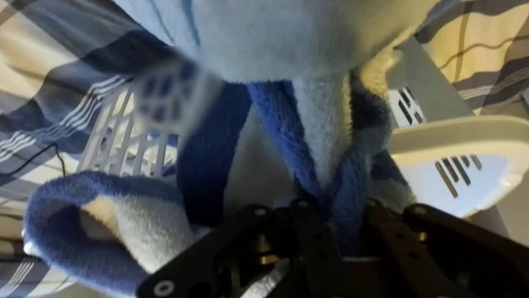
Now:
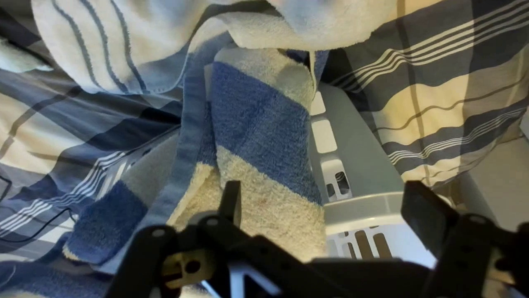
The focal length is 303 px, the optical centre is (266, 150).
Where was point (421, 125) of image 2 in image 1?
[459, 67]
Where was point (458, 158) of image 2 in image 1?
[479, 110]
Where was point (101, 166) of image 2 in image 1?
[96, 95]
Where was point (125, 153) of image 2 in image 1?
[125, 79]
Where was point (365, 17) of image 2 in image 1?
out of view
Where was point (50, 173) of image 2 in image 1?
[36, 97]
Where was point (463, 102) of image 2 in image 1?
[512, 40]
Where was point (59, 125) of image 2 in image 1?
[47, 33]
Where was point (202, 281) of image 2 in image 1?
on the gripper
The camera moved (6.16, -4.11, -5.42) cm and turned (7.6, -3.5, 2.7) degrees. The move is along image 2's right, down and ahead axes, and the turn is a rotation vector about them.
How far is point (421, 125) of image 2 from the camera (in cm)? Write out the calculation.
In image 1: (459, 67)
Lens distortion: small
With the camera's turn undone = (459, 67) rotated by (-7.6, 3.5, -2.7) degrees = (477, 97)
Shift in x = 477 - 421 = 56 px
Pixels from centre = 477 - 266 = 211 px
Depth = (focal length * move right - pixels from centre * move ahead) / shift = (303 * 6.16 - 211 * (-5.42)) / 56 = (1866.48 - (-1143.62)) / 56 = 3010.1 / 56 = 53.8 cm
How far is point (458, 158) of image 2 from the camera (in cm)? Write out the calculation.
In image 1: (479, 110)
Lens distortion: small
With the camera's turn undone = (479, 110) rotated by (-7.6, 3.5, -2.7) degrees = (504, 139)
Shift in x = 504 - 458 = 46 px
Pixels from centre = 504 - 266 = 238 px
Depth = (focal length * move right - pixels from centre * move ahead) / shift = (303 * 6.16 - 238 * (-5.42)) / 46 = (1866.48 - (-1289.96)) / 46 = 3156.44 / 46 = 68.6 cm
